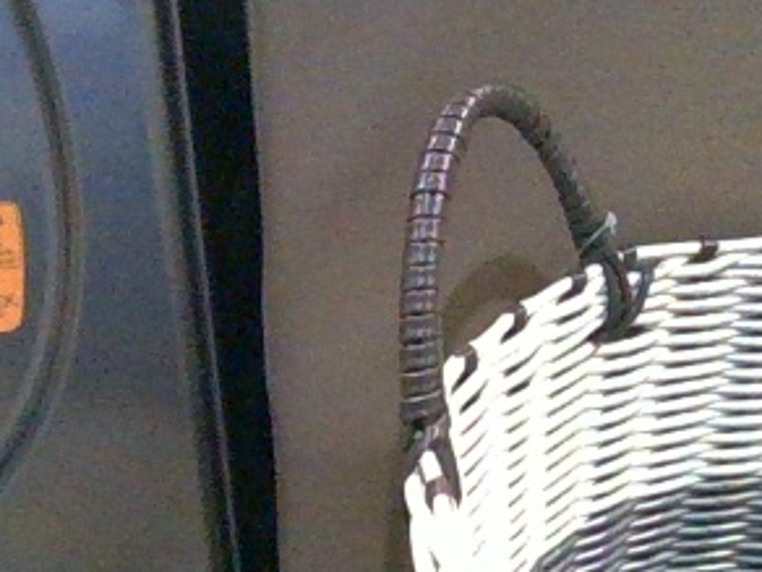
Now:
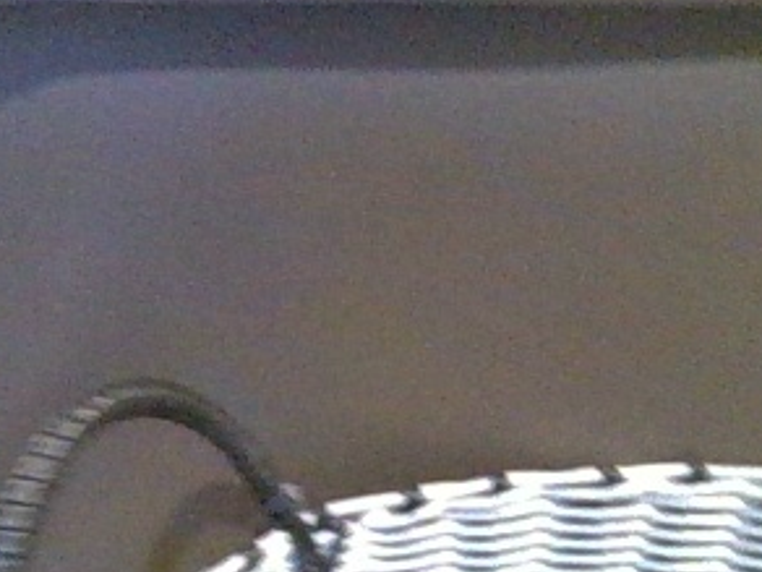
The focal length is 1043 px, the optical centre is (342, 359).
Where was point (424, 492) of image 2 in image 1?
[718, 244]
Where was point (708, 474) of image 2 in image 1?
out of view
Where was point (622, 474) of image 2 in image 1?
out of view
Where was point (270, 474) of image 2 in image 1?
[591, 203]
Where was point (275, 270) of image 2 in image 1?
[582, 30]
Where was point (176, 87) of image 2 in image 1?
out of view
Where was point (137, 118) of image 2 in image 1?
out of view
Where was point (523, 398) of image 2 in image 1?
out of view
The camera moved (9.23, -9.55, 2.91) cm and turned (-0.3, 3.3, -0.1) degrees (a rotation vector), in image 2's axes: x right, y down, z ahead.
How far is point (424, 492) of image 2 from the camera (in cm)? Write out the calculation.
Same point in image 1: (718, 244)
Lens distortion: small
Corrected for the turn = (718, 244) rotated by (0.3, -3.3, 0.1) degrees = (652, 241)
Shift in y = 241 - 492 = -251 px
Pixels from centre = 241 - 359 = -118 px
Depth = (focal length * move down - pixels from centre * move ahead) / shift = (1043 * (-9.55) - (-118) * 2.91) / (-251) = (-9960.65 - (-343.38)) / (-251) = -9617.27 / (-251) = 38.3 cm
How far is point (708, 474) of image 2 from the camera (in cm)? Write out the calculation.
Same point in image 1: out of view, so can't triangulate
Estimated depth: about 40.7 cm
